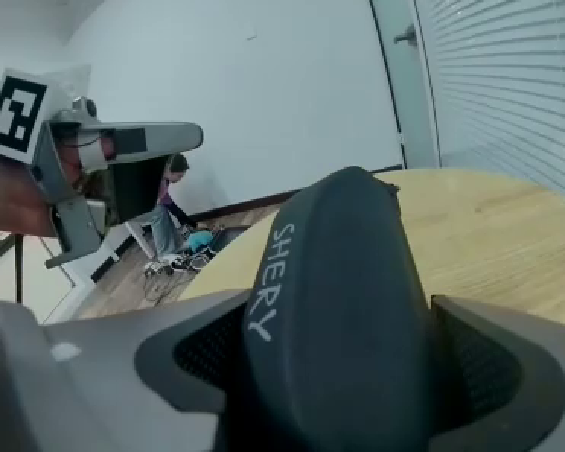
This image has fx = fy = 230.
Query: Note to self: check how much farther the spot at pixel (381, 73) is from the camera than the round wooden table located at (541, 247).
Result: 111.4 centimeters.
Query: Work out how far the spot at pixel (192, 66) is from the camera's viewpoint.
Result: 163.6 centimeters.
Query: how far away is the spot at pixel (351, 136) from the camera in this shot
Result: 162.5 centimeters.
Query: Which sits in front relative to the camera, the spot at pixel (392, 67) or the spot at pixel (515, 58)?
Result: The spot at pixel (515, 58).
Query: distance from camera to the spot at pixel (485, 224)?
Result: 22.0 centimeters.
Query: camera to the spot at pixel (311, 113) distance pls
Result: 161.0 centimeters.
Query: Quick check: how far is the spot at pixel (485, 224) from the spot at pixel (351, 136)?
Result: 159.2 centimeters.
